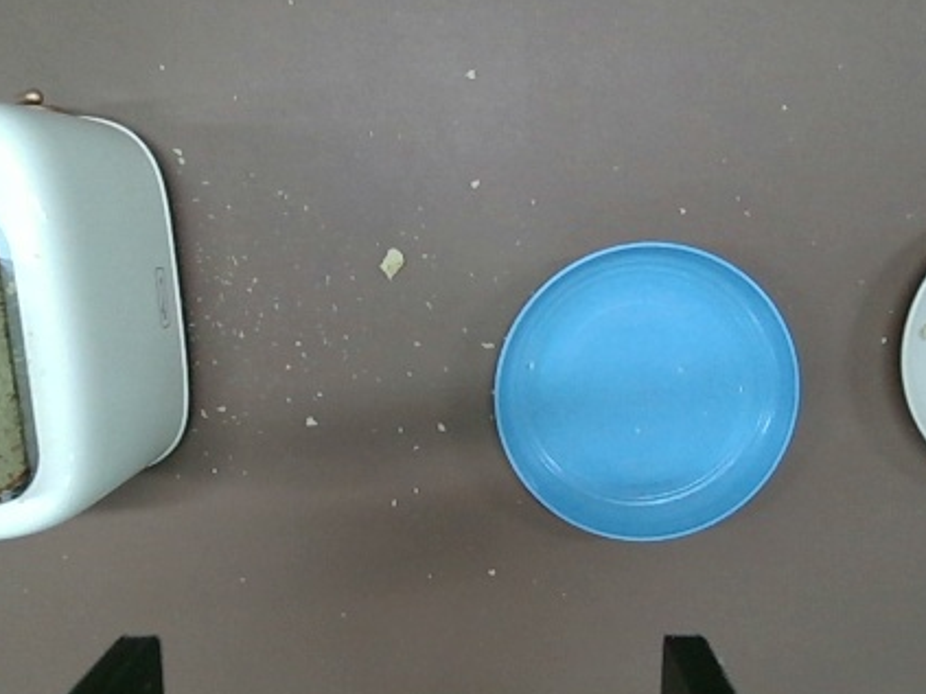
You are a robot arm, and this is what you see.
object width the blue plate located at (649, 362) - 19.9 cm
